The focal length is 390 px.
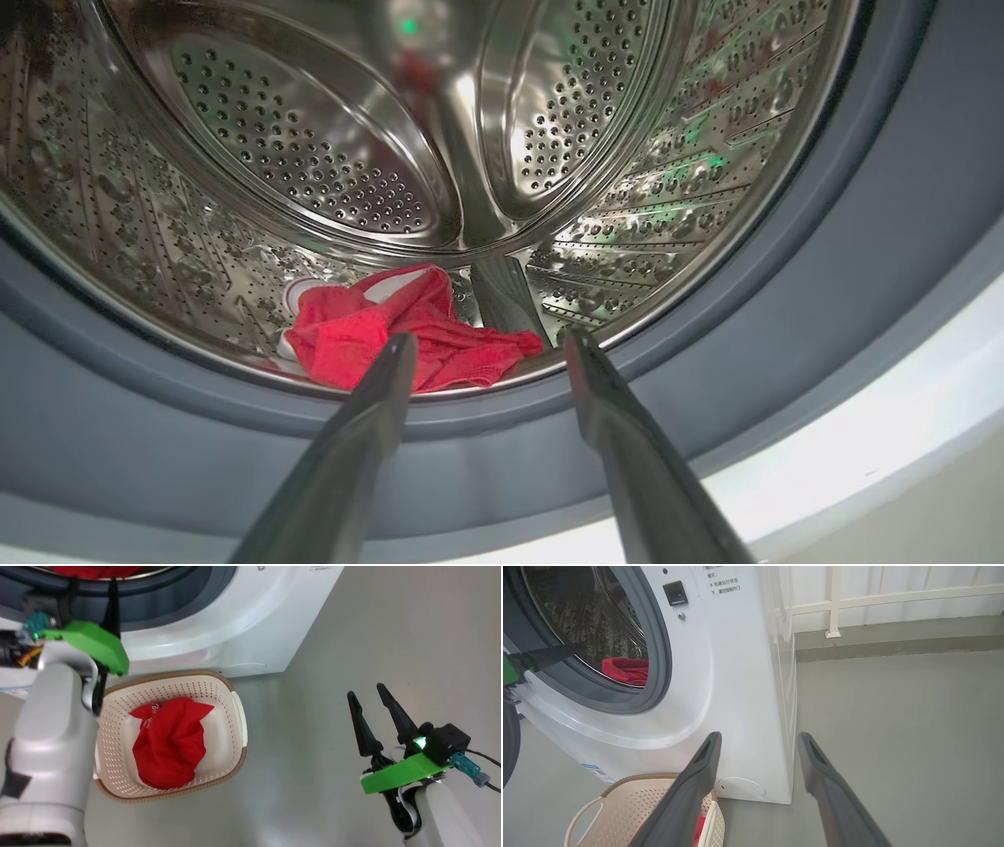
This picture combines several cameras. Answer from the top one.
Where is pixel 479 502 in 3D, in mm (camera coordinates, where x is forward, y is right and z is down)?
(178, -9, 106)

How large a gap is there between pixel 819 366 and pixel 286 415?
0.22 meters

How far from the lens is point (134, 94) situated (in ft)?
0.81

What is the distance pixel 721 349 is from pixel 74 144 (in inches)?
14.51

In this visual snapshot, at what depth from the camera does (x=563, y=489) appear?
0.581 ft

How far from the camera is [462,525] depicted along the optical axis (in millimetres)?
172

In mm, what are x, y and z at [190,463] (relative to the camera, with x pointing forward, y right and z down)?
(146, -120, 74)

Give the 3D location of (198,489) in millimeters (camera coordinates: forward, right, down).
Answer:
(141, -113, 81)

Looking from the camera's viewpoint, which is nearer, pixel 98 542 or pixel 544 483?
pixel 98 542

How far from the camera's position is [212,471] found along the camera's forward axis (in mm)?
149

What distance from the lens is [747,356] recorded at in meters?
0.16

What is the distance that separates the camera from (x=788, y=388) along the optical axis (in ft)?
0.47

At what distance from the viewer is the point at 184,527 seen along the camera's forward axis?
13.0 cm

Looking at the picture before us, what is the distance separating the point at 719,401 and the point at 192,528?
0.684 feet

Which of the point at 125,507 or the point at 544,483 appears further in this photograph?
the point at 544,483

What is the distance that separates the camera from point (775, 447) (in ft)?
0.47

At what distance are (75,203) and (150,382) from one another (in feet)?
0.43

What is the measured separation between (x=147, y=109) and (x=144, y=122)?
0.41 inches

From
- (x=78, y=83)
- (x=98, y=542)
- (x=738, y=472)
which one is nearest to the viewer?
(x=98, y=542)

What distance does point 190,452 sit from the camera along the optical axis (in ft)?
0.49

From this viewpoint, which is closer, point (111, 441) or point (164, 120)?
point (111, 441)

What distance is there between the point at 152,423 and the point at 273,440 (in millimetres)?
46

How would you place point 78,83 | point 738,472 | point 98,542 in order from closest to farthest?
point 98,542 < point 738,472 < point 78,83
